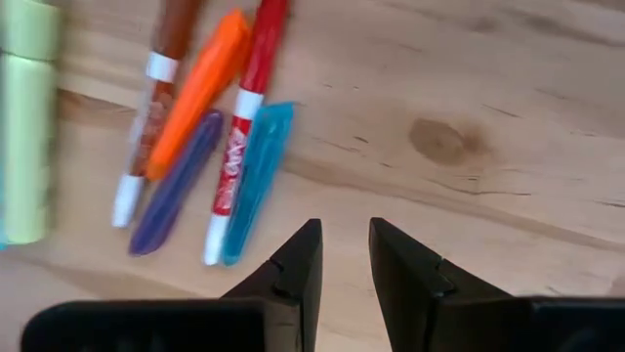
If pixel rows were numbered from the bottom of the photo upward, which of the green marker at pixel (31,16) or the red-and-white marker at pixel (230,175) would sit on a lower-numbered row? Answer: the red-and-white marker
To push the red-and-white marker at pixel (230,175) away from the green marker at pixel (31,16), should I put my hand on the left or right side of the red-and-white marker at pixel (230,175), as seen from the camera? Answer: left
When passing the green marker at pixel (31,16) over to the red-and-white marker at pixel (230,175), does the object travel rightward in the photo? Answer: yes
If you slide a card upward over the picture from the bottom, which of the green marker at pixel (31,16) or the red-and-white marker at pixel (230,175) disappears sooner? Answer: the red-and-white marker
